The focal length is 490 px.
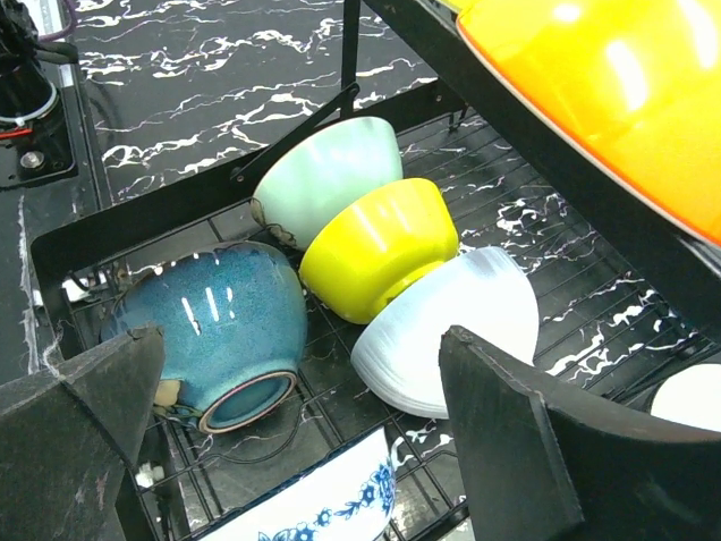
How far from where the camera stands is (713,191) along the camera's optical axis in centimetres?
11.8

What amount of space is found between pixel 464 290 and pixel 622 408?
6.79 inches

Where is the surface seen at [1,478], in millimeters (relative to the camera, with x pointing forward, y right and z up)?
(69, -54, -31)

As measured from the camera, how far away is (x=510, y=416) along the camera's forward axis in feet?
0.31

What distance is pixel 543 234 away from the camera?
0.44 meters

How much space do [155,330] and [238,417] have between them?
15.8 cm

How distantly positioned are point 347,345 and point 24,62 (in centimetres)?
36.7

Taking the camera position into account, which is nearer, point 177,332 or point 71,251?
point 177,332

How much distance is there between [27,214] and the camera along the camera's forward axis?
0.40 meters

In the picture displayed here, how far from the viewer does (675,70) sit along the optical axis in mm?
116

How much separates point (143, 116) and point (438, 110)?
28.7 cm

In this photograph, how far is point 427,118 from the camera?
0.46m

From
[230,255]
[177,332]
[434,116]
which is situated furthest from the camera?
[434,116]

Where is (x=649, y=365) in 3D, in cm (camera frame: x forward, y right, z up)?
(38.4, 21.6, -7.2)

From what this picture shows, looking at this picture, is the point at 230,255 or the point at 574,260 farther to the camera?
the point at 574,260

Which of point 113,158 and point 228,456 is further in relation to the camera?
point 113,158

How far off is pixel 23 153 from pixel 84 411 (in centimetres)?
44.5

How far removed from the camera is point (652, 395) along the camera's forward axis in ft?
1.01

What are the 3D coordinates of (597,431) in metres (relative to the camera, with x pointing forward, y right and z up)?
(0.069, 0.032, -0.022)

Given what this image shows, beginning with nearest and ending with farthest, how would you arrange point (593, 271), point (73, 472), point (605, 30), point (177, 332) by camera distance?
point (73, 472) < point (605, 30) < point (177, 332) < point (593, 271)

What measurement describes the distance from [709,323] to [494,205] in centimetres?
33.0

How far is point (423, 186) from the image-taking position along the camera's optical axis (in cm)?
31.1

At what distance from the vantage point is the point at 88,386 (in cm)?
9.6
